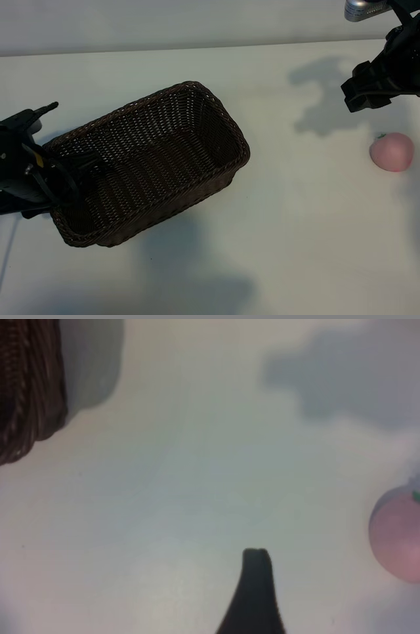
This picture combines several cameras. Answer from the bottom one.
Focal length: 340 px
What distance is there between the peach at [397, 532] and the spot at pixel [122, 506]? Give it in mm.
Around 177mm
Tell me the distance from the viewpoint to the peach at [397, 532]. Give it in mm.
Around 203mm
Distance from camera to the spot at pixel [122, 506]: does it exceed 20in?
No
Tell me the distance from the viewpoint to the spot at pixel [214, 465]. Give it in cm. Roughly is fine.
Around 23cm
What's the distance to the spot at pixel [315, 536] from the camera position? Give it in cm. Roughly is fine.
Around 23cm
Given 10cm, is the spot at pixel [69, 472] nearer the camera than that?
No
